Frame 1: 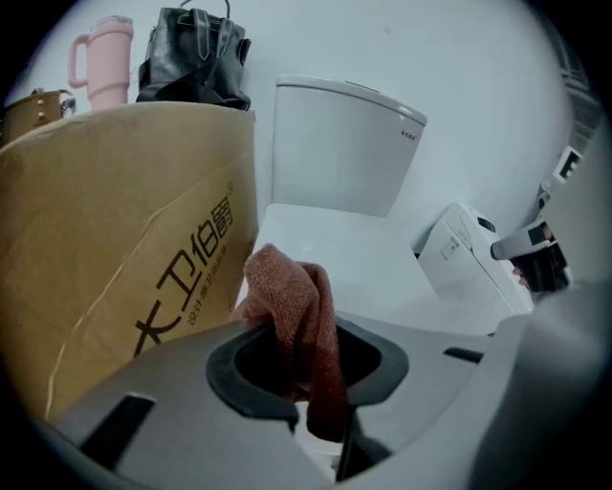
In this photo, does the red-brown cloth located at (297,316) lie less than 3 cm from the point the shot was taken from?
no
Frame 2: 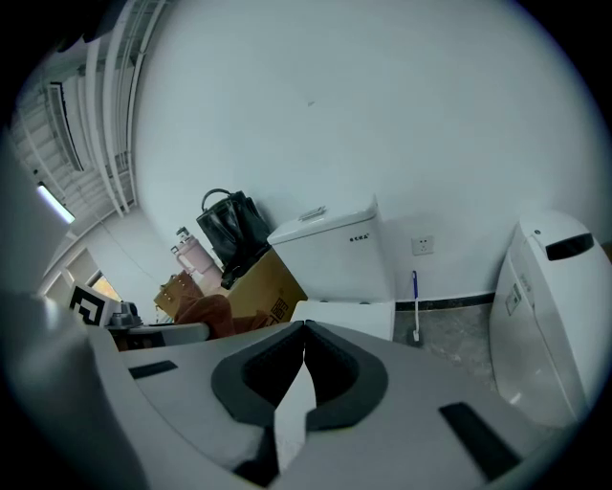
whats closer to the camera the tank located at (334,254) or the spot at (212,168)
tank located at (334,254)
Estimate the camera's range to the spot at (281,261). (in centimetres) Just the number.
66.7
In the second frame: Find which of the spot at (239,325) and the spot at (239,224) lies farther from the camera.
spot at (239,224)
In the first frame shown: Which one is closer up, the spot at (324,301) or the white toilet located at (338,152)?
spot at (324,301)
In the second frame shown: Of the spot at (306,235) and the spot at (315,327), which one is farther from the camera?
spot at (306,235)
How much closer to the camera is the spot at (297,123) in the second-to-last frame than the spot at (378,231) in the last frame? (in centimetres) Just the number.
7.2
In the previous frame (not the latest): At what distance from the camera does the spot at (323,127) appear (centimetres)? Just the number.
25.1
